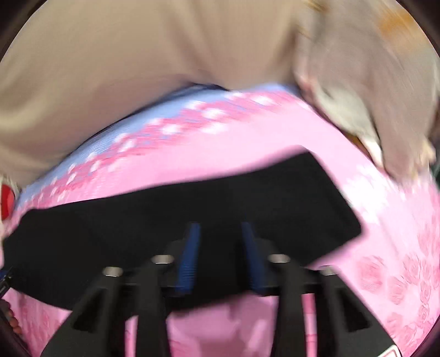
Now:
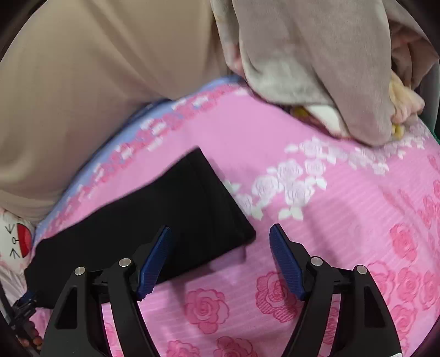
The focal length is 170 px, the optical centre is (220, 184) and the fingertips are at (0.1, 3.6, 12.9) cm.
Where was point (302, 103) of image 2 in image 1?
[359, 133]
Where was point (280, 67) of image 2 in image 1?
[351, 100]
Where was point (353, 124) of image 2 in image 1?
[390, 159]
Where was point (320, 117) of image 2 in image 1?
[371, 149]
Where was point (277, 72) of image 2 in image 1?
[346, 102]
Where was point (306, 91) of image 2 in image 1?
[364, 125]
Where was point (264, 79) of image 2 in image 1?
[334, 103]
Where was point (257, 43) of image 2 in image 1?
[336, 71]
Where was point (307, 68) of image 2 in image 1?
[369, 108]
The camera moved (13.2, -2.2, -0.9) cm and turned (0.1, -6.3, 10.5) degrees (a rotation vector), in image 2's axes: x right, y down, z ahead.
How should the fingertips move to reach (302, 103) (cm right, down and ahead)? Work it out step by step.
Match in image 1: (359, 133)
Lens distortion: too large to triangulate
Estimated depth ≈ 19.3 cm
Right of the camera ≈ 11.0 cm
Down from the camera ≈ -11.0 cm
From the fingertips = (right, down, depth) − fingertips = (11.0, -11.0, 19.3) − (0.1, 3.6, 12.9) = (10.9, -14.6, 6.4) cm
Would closing now pinch that exact spot? no
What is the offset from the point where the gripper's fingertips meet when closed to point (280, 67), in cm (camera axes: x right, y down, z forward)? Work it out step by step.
Match in image 1: (351, 100)
Lens distortion: too large to triangulate
Estimated depth ≈ 18.8 cm
Right of the camera ≈ 8.5 cm
Down from the camera ≈ -16.7 cm
From the fingertips = (right, down, depth) − fingertips = (8.5, -16.7, 18.8) − (0.1, 3.6, 12.9) = (8.4, -20.3, 5.9) cm
Would closing now pinch that exact spot? no
